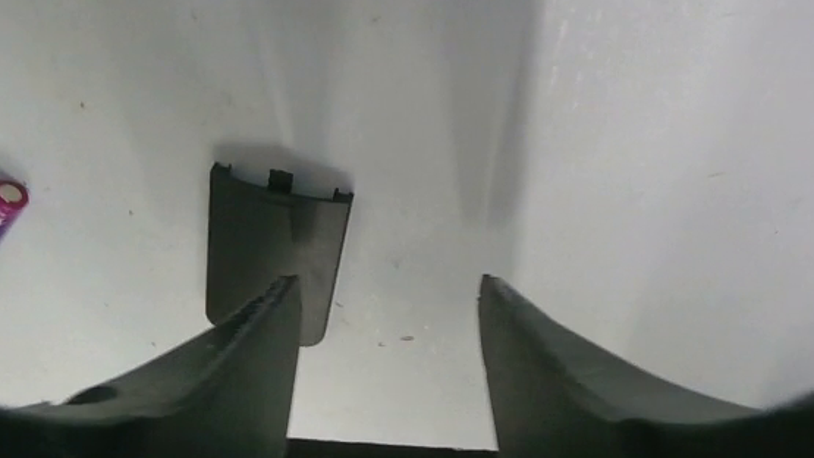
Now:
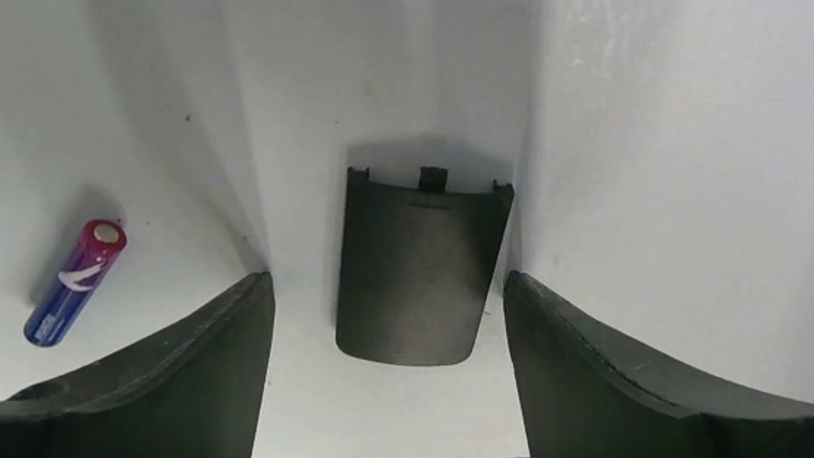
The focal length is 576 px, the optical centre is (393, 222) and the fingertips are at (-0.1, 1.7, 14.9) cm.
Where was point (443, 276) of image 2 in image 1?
[297, 268]
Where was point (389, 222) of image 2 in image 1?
[248, 214]
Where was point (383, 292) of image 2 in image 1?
[247, 275]
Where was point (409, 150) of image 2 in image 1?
[262, 154]
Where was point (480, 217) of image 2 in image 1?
[324, 219]
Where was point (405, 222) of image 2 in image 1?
[262, 216]
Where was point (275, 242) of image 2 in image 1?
[155, 219]
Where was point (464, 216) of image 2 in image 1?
[310, 216]
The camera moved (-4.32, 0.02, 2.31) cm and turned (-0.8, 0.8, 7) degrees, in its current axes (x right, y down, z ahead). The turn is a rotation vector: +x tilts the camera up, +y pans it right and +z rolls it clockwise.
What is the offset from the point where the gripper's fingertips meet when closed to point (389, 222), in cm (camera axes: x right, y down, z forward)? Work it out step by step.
In image 1: (248, 214)
Lens distortion: small
Corrected for the turn = (248, 214) rotated by (0.8, -0.8, -7) degrees = (239, 224)
Disparity in x = 239 − 389 = -150 px
Pixels from centre = 239 − 393 = -154 px
Depth = (focal length × move right − pixels from centre × move ahead) ÷ disparity = (576 × (-4.32) − (-154) × 2.31) ÷ (-150) = (-2488.32 − (-355.74)) ÷ (-150) = -2132.58 ÷ (-150) = 14.2 cm
Right of the camera = (x − centre x) × depth ÷ focal length = (389 − 393) × 14.2 ÷ 576 = -0.1 cm
Down from the camera = (y − centre y) × depth ÷ focal length = (222 − 222) × 14.2 ÷ 576 = 0.0 cm
From the fingertips = (right, down, depth) − fingertips = (-0.1, 0.0, 14.2) − (-0.1, 1.7, 14.9) = (0.0, -1.7, -0.7) cm
Would the fingertips close on that exact spot? maybe
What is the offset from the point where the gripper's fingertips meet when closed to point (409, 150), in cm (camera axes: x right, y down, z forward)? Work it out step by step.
In image 1: (262, 154)
Lens distortion: small
Corrected for the turn = (262, 154) rotated by (0.8, -0.8, -7) degrees = (245, 163)
Disparity in x = 245 − 409 = -164 px
Pixels from centre = 245 − 393 = -148 px
Depth = (focal length × move right − pixels from centre × move ahead) ÷ disparity = (576 × (-4.32) − (-148) × 2.31) ÷ (-164) = (-2488.32 − (-341.88)) ÷ (-164) = -2146.44 ÷ (-164) = 13.1 cm
Right of the camera = (x − centre x) × depth ÷ focal length = (409 − 393) × 13.1 ÷ 576 = 0.4 cm
Down from the camera = (y − centre y) × depth ÷ focal length = (150 − 222) × 13.1 ÷ 576 = -1.6 cm
From the fingertips = (right, down, depth) − fingertips = (0.4, -1.6, 13.1) − (-0.1, 1.7, 14.9) = (0.5, -3.3, -1.8) cm
Would the fingertips close on that exact spot? no
